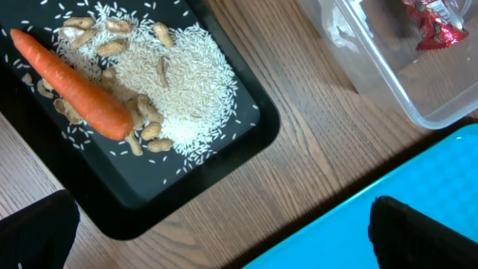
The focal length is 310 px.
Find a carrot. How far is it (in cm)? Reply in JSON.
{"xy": [106, 115], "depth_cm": 26.2}
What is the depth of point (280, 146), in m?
0.312
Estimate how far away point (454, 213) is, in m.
0.333
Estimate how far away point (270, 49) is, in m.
0.299
